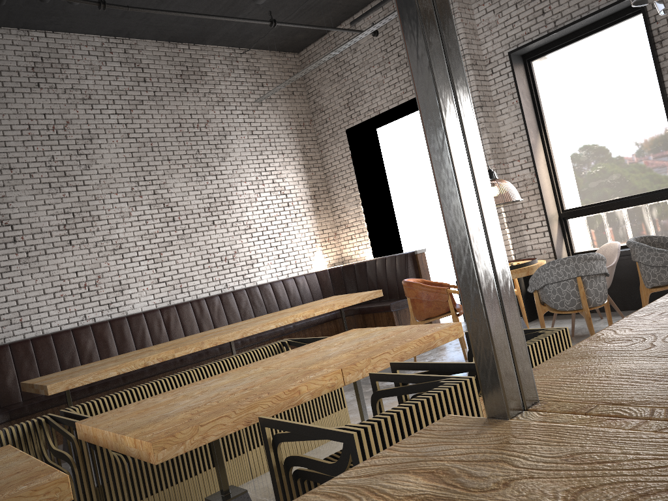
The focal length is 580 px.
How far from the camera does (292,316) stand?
6646 mm

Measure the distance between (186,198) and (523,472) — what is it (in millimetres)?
8239

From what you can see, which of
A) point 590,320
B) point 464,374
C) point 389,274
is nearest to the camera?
point 590,320

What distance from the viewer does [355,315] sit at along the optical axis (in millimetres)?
8660

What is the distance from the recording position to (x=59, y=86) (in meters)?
7.57

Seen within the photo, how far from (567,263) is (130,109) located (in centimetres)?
622

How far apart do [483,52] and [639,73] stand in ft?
6.27

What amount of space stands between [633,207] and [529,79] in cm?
204

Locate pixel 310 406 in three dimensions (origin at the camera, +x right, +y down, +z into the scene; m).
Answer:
(-0.17, 1.21, 4.17)

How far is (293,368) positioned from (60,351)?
4488 mm

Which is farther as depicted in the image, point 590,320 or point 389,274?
point 389,274

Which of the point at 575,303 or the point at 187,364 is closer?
the point at 575,303

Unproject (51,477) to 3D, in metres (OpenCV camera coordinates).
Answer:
(-1.00, 0.85, 2.05)

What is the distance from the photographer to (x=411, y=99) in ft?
28.2

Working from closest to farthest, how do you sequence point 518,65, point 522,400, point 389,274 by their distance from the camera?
point 522,400
point 518,65
point 389,274

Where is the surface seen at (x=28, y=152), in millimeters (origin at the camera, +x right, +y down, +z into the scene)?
(-3804, -1067, 7198)

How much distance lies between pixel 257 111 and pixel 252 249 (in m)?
2.32

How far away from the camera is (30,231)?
706cm

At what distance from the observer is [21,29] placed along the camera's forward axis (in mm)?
7384

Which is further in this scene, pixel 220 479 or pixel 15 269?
pixel 15 269

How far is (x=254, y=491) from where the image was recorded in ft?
11.7

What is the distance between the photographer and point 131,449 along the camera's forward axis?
7.94 ft

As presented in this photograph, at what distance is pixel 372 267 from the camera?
29.6ft
